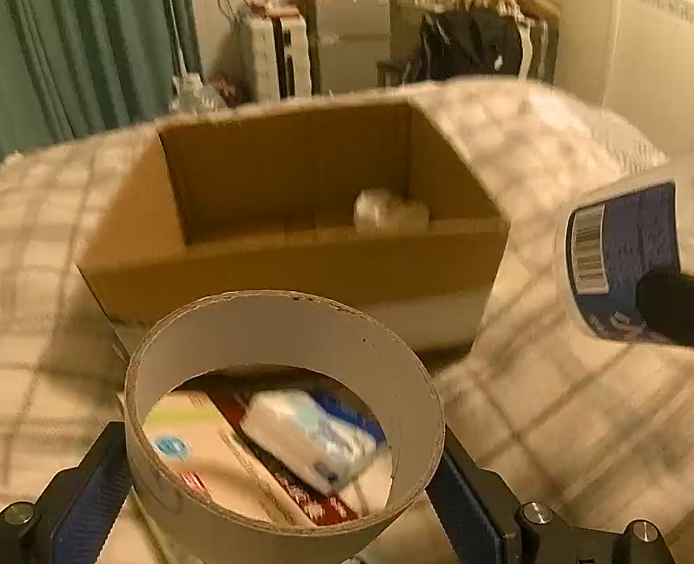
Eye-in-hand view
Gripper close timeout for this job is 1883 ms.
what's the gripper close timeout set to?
The gripper close timeout is 1883 ms.

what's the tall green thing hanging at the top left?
It's a green curtain.

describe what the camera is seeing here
A gripper holds a wide cardboard ring over a bed with a checked cover, with an open cardboard box behind it, some packets seen through the ring and a second gripper-like dark tip at a barcoded container on the right.

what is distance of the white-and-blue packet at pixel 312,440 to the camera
That's 16.5 cm.

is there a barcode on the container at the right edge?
Yes, there is.

